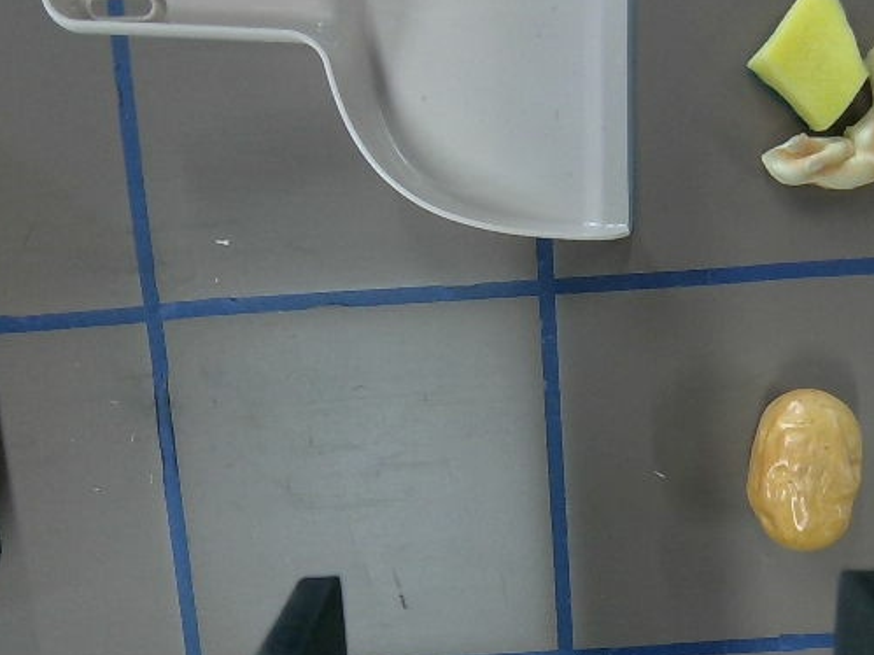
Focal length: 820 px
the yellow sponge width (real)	2.2 in
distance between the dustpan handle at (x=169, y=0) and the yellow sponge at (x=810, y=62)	13.2 in
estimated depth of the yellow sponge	17.7 in
